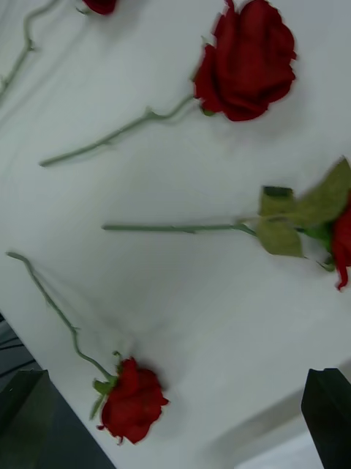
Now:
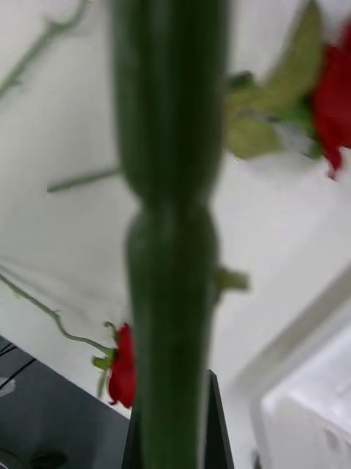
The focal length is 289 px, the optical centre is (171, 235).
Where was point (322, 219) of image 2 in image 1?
[325, 319]
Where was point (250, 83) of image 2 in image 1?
[289, 197]
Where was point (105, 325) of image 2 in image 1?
[114, 353]
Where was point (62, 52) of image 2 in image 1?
[151, 132]
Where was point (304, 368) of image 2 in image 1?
[281, 450]
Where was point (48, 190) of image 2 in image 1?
[102, 227]
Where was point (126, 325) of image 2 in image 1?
[132, 358]
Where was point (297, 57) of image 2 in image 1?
[328, 192]
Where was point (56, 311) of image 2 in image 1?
[76, 328]
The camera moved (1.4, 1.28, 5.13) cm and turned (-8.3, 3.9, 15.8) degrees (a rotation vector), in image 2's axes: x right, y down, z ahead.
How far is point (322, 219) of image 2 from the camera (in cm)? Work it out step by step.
Same point in image 1: (325, 319)
Lens distortion: small
Corrected for the turn = (325, 319) rotated by (8.3, -3.9, -15.8) degrees = (308, 234)
Parallax in y = 234 - 219 = 15 px
Pixels from centre = 234 - 235 = -1 px
Depth = (focal length * move down - pixels from centre * move ahead) / parallax = (289 * 1.28 - (-1) * 5.13) / 15 = (369.92 - (-5.13)) / 15 = 375.05 / 15 = 25.0 cm
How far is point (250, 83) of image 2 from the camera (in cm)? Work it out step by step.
Same point in image 1: (289, 197)
Lens distortion: small
Corrected for the turn = (289, 197) rotated by (8.3, -3.9, -15.8) degrees = (250, 126)
Parallax in y = 126 - 83 = 43 px
Pixels from centre = 126 - 235 = -109 px
Depth = (focal length * move down - pixels from centre * move ahead) / parallax = (289 * 1.28 - (-109) * 5.13) / 43 = (369.92 - (-559.17)) / 43 = 929.09 / 43 = 21.6 cm
